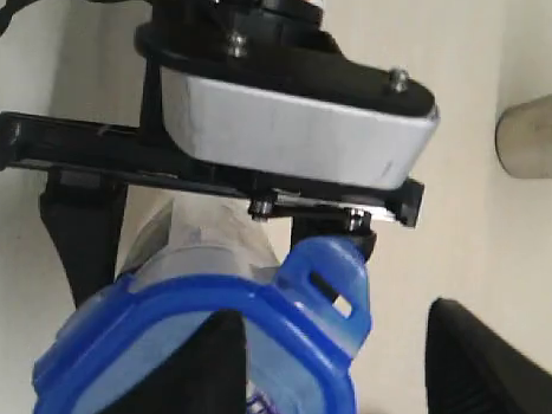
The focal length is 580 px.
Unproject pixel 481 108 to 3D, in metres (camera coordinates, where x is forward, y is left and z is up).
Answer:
(0.473, -0.169, 0.081)

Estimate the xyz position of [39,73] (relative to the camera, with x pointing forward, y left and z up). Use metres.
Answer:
(0.314, 0.122, 0.069)

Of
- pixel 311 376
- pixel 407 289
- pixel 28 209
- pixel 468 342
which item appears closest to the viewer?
pixel 468 342

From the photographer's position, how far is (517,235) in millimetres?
497

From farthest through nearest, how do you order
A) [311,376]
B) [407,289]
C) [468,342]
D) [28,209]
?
[407,289], [28,209], [311,376], [468,342]

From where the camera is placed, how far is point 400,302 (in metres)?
0.436

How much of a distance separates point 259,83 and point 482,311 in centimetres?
39.4

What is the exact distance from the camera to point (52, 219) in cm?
19.3

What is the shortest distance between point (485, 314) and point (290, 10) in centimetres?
37.9

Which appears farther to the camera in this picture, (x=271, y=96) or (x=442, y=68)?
(x=442, y=68)

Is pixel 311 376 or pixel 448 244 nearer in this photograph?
pixel 311 376

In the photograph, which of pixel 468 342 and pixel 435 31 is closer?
pixel 468 342

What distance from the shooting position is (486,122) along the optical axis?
0.476m

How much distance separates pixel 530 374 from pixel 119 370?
99mm

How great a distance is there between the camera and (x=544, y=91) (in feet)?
1.672

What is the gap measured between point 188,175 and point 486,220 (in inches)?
13.81

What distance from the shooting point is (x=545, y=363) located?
20.48 inches

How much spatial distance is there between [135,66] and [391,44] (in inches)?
7.52

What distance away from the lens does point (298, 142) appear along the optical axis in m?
0.161

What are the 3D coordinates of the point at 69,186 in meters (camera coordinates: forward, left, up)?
(0.195, 0.067, 0.007)

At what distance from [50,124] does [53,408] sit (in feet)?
0.290

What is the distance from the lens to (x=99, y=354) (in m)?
0.144

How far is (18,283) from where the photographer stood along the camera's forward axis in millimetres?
312
